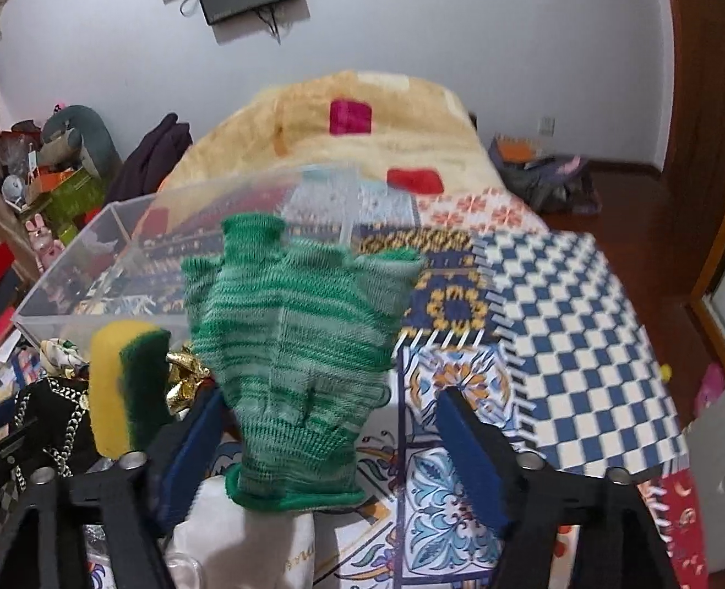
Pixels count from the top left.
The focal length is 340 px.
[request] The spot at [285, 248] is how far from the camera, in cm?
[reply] 11.0 centimeters
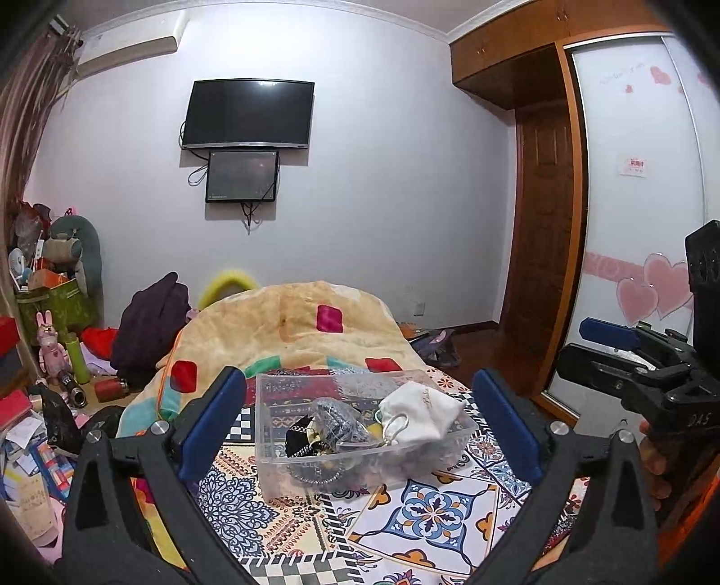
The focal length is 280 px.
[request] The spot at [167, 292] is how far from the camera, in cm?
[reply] 80.5 centimeters
